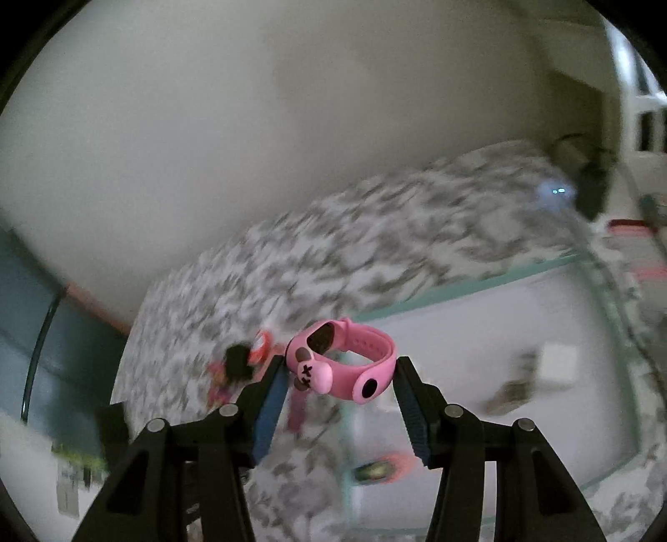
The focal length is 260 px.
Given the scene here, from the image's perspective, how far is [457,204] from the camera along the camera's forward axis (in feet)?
1.128

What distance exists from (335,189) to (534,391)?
20.32 inches

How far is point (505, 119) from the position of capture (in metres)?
0.358

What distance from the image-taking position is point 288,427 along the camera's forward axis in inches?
10.92

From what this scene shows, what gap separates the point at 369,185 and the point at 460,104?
26.4 cm

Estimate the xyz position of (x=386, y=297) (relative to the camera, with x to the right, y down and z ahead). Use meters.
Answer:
(0.061, 0.005, 0.319)

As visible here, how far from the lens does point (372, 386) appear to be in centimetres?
10.0

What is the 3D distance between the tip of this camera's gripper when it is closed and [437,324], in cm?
17.3

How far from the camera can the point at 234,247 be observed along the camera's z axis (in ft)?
1.925

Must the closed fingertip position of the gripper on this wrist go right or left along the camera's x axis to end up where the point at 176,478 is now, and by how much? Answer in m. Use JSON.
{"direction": "left", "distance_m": 0.049}

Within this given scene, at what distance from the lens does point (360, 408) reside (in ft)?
0.827

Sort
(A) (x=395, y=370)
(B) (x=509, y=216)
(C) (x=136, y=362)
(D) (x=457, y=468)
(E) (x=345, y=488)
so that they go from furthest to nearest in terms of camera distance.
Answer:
(C) (x=136, y=362) → (B) (x=509, y=216) → (E) (x=345, y=488) → (A) (x=395, y=370) → (D) (x=457, y=468)

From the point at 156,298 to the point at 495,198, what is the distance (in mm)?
950

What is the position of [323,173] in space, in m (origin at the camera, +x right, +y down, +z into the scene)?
(-0.032, -0.264, 0.521)

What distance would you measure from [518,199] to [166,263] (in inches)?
39.57

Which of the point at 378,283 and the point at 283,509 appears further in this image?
the point at 378,283

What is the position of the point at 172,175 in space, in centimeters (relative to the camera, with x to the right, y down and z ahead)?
(-42.4, -30.2, 50.7)

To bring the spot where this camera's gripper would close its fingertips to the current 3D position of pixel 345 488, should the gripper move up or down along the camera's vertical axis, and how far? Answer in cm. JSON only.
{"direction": "down", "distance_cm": 14.3}

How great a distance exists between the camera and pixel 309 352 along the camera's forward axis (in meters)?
0.103

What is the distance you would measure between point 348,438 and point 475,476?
7.97 inches

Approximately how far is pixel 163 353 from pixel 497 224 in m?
0.719

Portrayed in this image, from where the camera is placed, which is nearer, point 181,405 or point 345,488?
point 345,488

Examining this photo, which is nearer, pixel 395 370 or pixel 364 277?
pixel 395 370

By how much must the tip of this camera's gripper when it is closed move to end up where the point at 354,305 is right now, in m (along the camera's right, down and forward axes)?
(0.020, -0.021, 0.205)

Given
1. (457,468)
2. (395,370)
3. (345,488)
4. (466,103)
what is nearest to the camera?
(457,468)

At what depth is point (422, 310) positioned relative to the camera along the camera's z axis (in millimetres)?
273

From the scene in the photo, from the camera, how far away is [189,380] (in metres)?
0.408
